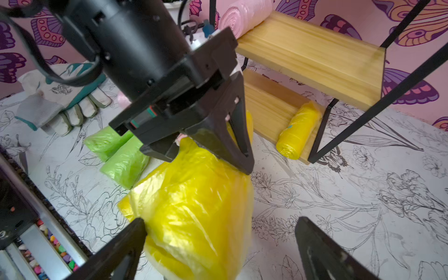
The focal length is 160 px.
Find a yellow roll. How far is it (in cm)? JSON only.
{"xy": [293, 138], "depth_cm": 33.5}
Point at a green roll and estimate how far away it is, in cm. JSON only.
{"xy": [125, 165], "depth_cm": 28.2}
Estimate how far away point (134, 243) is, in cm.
8.7
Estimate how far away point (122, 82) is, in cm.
9.4
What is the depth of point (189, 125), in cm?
8.9
